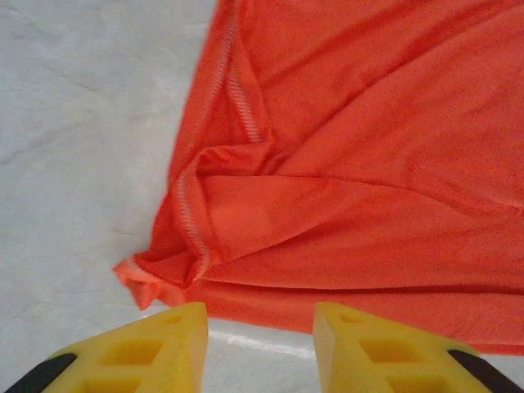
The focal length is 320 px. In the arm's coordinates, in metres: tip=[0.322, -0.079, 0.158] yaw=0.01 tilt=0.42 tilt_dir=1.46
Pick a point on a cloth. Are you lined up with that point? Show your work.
Cloth: pixel (346, 169)
Spot straight below the gripper: (248, 240)
Error right in the image ≈ 0.069 m
Error up in the image ≈ 0.049 m
Image right, in the arm's axes = (cos(yaw), sin(yaw)) = (cos(0.01), sin(0.01)) = (1.000, 0.010)
Image up, in the arm's axes = (-sin(yaw), cos(yaw)) = (-0.010, 1.000)
Move = error right × image right + error up × image up = 0.069 × (1.000, 0.010) + 0.049 × (-0.010, 1.000) = (0.069, 0.050) m
Target = tip + move = (0.322, -0.079) + (0.069, 0.050) = (0.391, -0.029) m
Length of the move = √(0.069² + 0.050²) = 0.085 m
Lined up (within 0.02 m)? 0.085 ≥ 0.02, so no
